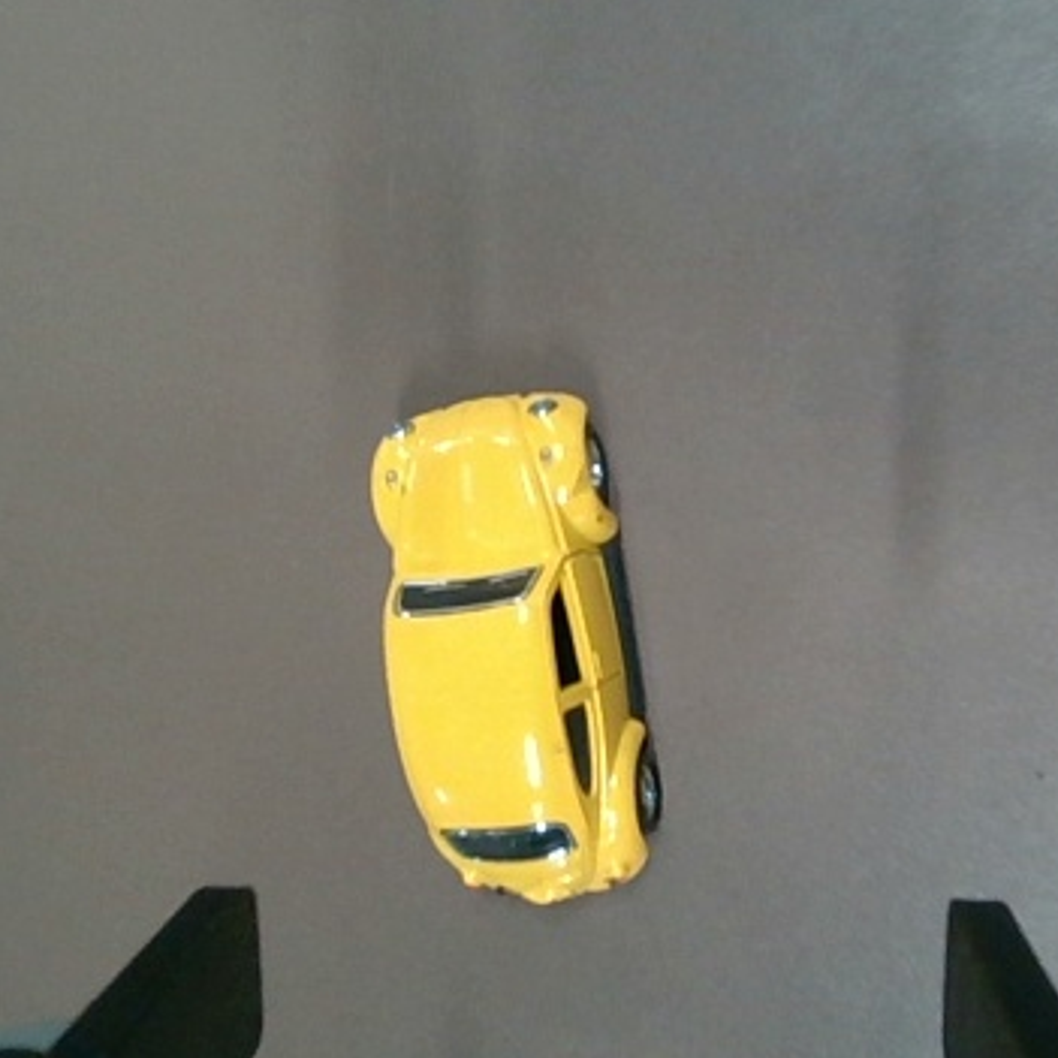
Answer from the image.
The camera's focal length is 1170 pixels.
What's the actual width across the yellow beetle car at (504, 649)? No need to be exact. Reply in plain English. I'd put it at 0.05 m.
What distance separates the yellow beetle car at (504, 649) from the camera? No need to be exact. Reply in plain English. It's 0.22 m away.
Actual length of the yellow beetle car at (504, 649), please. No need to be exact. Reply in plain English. About 0.11 m.
